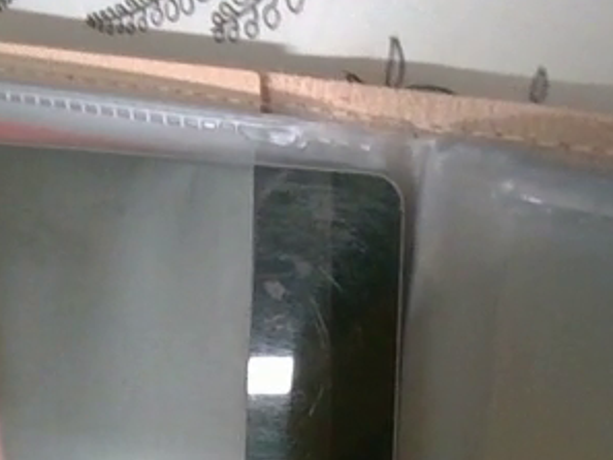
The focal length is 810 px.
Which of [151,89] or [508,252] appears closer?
[508,252]

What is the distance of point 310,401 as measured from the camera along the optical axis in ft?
0.293

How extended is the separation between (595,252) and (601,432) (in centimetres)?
1.7

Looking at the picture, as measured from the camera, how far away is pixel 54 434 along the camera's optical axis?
111 mm

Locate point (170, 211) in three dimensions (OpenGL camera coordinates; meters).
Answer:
(-0.016, 0.002, -0.094)

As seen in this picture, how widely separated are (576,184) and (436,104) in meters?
0.016

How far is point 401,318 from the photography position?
0.270 feet

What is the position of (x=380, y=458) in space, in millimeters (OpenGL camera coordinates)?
(8, -25, -87)

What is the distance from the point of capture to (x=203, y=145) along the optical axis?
9.0cm

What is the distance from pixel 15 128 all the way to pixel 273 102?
36 mm

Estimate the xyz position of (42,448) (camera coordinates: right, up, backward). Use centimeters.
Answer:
(-3.8, -3.1, -11.3)

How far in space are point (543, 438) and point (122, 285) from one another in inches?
2.08

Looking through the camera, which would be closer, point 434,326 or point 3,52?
point 434,326

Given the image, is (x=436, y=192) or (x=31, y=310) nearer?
(x=436, y=192)

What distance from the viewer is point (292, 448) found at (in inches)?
3.62

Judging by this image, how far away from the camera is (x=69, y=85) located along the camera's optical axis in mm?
100

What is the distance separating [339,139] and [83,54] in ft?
0.122

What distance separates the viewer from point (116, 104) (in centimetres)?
9.6

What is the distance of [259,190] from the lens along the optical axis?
8.7 centimetres

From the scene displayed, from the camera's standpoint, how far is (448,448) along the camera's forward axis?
0.082 meters

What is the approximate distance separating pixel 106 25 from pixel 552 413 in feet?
0.219
